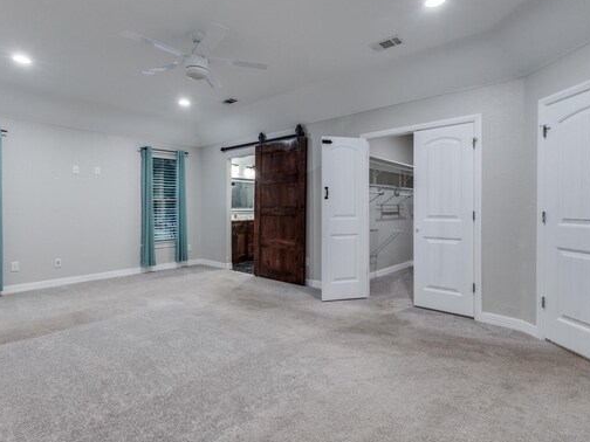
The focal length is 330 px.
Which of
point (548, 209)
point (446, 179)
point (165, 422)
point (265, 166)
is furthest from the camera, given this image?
point (265, 166)

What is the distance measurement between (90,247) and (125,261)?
63 centimetres

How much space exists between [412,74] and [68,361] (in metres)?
4.22

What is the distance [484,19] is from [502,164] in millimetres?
1352

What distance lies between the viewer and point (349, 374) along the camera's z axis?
237 cm

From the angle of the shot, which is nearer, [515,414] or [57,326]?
[515,414]

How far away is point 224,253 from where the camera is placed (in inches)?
253

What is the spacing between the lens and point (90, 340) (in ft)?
9.48

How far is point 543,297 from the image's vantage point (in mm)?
3141

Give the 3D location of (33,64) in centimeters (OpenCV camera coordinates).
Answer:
(-288, -172, 346)

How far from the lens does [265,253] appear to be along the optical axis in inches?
218

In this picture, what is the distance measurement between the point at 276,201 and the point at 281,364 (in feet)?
10.4

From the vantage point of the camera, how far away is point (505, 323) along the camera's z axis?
135 inches

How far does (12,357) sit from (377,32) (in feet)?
13.6

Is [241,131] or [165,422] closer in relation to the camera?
[165,422]

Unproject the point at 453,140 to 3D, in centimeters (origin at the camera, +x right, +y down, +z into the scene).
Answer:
(172, -88, 372)

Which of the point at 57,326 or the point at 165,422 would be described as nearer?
the point at 165,422

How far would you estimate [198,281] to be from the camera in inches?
208

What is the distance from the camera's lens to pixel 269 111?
16.7ft

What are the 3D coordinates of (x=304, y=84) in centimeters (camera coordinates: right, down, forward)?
(12, -178, 432)

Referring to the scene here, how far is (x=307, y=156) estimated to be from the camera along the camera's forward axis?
502 cm

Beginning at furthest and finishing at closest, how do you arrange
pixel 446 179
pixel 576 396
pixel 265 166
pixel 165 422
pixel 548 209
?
1. pixel 265 166
2. pixel 446 179
3. pixel 548 209
4. pixel 576 396
5. pixel 165 422

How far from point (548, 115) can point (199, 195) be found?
567 cm
